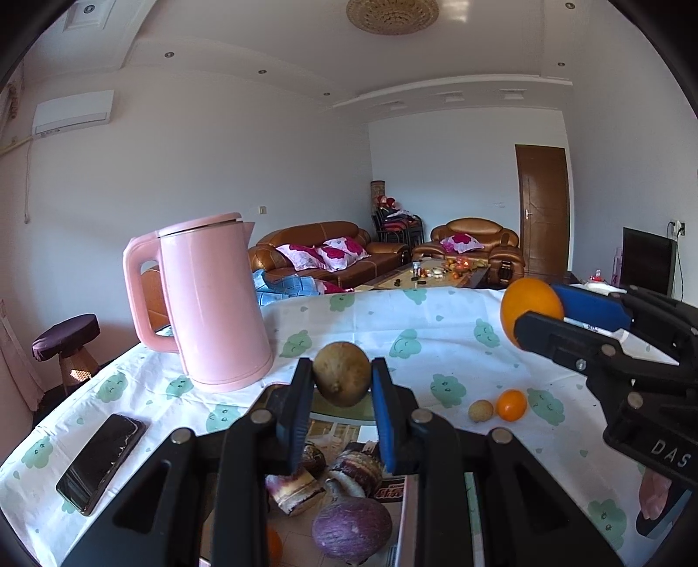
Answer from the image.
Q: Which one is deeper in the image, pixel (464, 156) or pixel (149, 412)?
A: pixel (464, 156)
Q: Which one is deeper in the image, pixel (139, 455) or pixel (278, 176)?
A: pixel (278, 176)
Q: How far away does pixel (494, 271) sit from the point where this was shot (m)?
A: 2.78 m
